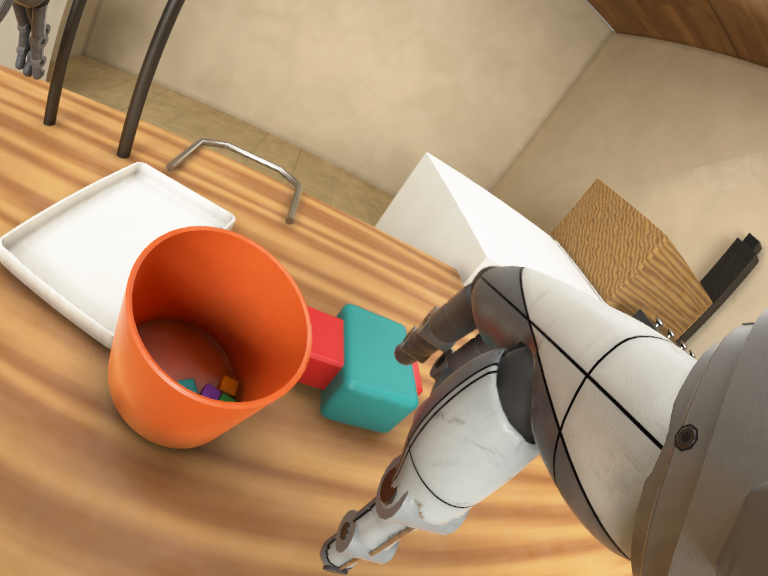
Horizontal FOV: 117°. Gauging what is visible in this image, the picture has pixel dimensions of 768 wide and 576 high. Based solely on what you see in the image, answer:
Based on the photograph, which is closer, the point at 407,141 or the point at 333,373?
the point at 333,373

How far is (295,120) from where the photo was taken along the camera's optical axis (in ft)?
9.487

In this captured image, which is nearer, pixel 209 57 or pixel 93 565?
pixel 93 565

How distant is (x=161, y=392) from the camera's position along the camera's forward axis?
13.9 cm

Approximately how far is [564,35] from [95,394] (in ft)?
12.160

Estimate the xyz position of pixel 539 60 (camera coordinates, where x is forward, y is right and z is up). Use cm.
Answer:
(266.5, 135.5, 198.3)

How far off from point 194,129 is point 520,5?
9.053ft

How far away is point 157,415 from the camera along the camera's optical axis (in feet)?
0.519

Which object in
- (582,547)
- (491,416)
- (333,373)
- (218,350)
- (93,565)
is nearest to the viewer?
(491,416)

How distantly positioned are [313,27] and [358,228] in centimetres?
271.2

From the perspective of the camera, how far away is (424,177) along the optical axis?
1038 millimetres

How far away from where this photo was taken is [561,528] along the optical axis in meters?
0.335

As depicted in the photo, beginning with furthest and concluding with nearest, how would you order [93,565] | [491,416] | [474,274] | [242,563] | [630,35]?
1. [630,35]
2. [474,274]
3. [242,563]
4. [93,565]
5. [491,416]

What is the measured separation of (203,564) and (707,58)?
10.278ft

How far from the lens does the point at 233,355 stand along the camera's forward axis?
10.31 inches

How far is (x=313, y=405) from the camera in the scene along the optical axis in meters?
0.302

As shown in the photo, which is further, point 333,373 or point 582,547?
point 582,547

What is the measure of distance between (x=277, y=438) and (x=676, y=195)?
7.552 ft

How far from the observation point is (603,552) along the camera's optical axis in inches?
13.08

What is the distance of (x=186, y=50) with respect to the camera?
2369 mm

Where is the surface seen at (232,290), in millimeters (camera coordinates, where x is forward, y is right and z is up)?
(230, -98, -2)

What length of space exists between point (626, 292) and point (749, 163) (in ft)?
4.278

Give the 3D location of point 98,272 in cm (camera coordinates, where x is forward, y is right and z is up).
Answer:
(25.5, -24.3, 1.3)
